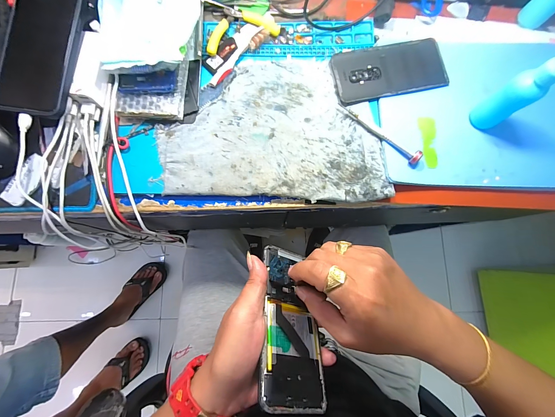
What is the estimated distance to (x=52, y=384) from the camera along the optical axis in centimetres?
68.2

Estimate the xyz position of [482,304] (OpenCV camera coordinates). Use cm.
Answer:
(84.8, 39.8, 105.5)

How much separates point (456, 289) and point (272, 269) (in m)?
1.15

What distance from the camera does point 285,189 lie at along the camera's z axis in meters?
0.32

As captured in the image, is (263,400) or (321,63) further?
(321,63)

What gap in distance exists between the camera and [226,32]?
1.173 ft

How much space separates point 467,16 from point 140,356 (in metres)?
1.35

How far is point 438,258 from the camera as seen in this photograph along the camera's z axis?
112.8cm

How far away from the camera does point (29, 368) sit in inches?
24.42

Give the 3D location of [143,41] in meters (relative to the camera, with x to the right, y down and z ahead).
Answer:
(-0.156, -0.195, 0.295)

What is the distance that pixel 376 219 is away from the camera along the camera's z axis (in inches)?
26.15

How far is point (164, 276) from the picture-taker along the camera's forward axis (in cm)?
105.9

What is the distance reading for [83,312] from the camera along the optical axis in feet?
3.88

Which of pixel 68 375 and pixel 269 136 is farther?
pixel 68 375

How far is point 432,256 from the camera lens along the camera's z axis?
1.14 metres

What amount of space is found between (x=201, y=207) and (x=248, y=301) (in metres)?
0.14

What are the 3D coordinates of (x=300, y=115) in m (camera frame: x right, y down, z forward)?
(0.031, -0.124, 0.341)

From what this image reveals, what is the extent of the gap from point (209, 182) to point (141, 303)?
93.7 cm

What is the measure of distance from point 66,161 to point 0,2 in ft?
0.77

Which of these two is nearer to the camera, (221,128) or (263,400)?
(263,400)

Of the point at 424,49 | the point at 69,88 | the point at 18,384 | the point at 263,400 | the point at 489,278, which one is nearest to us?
the point at 263,400

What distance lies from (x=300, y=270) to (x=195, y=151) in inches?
8.15

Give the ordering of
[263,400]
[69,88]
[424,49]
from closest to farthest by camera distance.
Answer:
[263,400] → [69,88] → [424,49]
